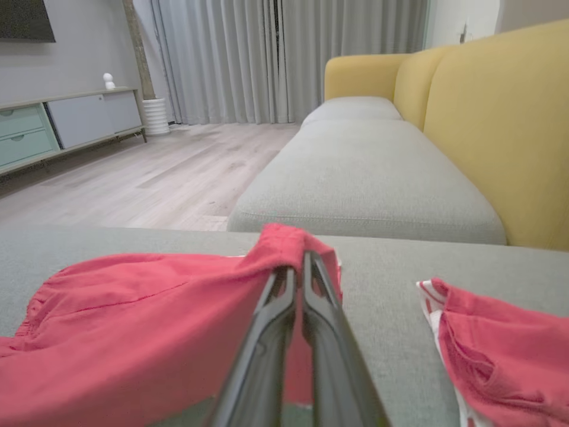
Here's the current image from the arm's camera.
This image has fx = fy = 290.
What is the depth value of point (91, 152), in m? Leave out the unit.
2.76

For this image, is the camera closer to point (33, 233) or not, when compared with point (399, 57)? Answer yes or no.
Yes.

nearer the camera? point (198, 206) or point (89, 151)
point (198, 206)

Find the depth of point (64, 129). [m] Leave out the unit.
2.14

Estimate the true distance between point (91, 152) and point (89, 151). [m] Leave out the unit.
0.06

